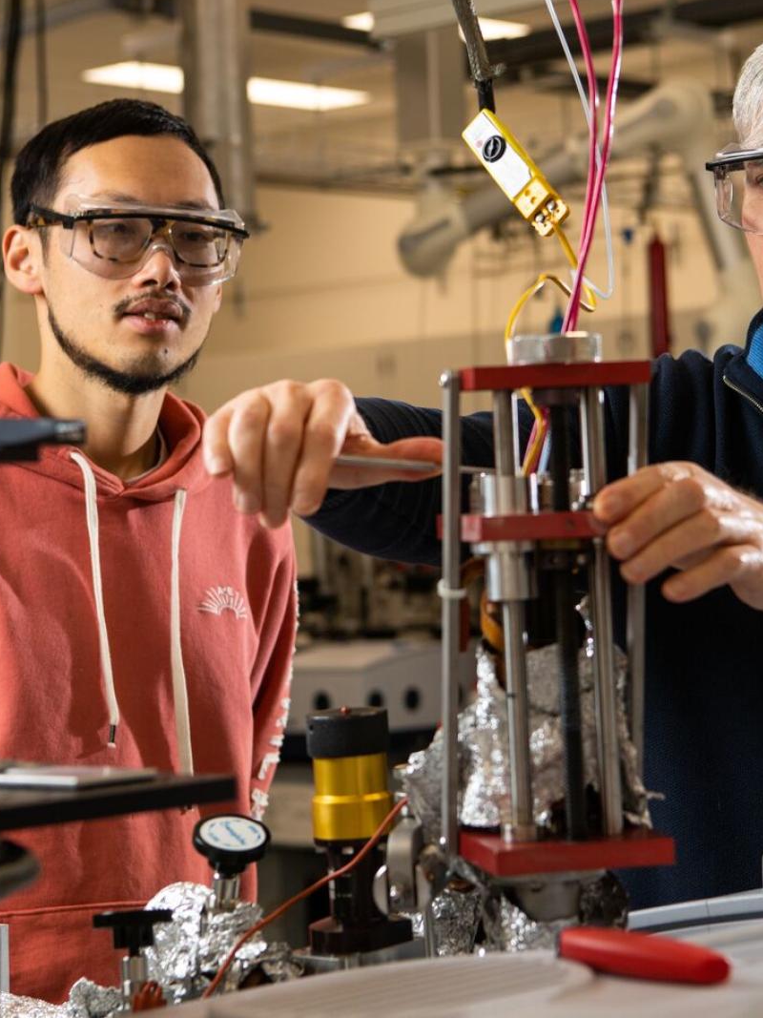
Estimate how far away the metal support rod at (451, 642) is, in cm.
89.4
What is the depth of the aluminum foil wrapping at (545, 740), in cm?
89.9
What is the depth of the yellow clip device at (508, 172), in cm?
108.4
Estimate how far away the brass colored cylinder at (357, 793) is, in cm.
98.9
